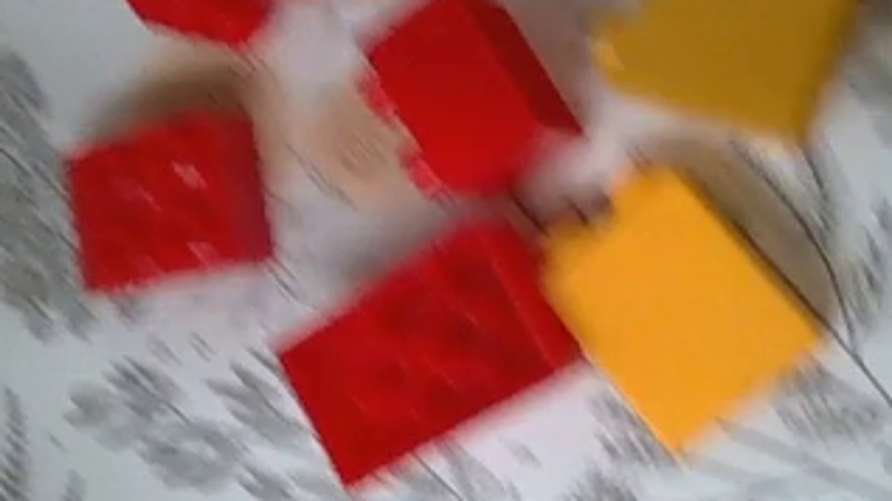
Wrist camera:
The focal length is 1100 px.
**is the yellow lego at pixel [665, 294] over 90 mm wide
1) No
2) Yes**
1)

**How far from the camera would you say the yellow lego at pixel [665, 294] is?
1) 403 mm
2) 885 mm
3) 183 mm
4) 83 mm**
3)

